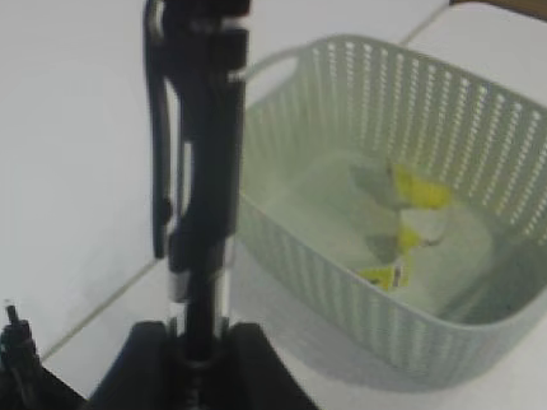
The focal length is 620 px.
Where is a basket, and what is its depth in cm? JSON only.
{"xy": [366, 107], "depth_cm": 44.3}
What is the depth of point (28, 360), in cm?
28.7
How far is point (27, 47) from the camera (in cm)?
64.6
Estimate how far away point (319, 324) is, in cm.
38.8
